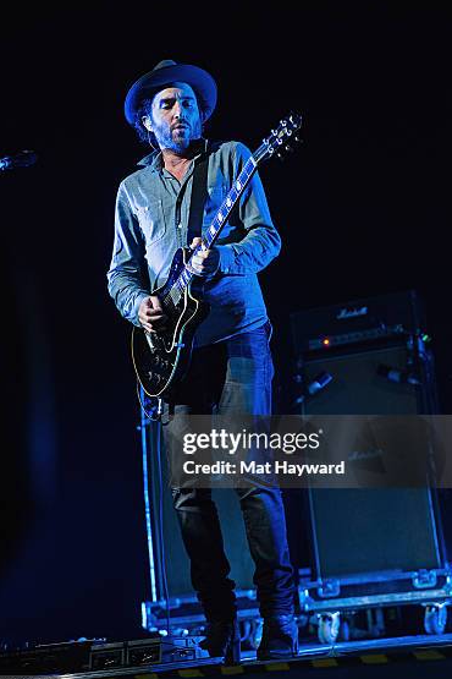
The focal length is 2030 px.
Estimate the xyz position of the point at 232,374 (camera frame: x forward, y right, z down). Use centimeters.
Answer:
(697, 2, 12)

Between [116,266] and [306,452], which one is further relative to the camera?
[306,452]

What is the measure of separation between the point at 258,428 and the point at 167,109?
1512 millimetres

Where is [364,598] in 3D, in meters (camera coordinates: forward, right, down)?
(10.01, 0.68, 1.27)

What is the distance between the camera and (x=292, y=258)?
1186 cm

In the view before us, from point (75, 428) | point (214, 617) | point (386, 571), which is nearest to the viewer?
point (214, 617)

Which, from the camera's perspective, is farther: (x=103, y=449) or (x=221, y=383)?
(x=103, y=449)

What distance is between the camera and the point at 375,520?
33.4 ft

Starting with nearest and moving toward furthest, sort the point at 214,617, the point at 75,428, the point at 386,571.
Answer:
the point at 214,617
the point at 386,571
the point at 75,428

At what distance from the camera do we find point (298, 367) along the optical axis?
35.4ft

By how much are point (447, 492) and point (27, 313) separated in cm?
318

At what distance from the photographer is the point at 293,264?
11872 mm

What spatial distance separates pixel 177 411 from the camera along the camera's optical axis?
7.09m

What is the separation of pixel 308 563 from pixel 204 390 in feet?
13.5

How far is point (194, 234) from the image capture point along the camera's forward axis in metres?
7.30

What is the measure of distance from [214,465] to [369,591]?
124 inches

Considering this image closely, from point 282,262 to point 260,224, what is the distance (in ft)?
15.0

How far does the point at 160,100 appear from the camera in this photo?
25.7ft

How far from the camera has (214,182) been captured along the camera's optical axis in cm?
748

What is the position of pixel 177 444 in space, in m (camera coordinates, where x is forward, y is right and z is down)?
(7.04, -0.17, 0.36)

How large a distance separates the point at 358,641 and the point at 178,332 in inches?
126

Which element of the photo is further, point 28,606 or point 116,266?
point 28,606

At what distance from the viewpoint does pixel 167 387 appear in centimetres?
703
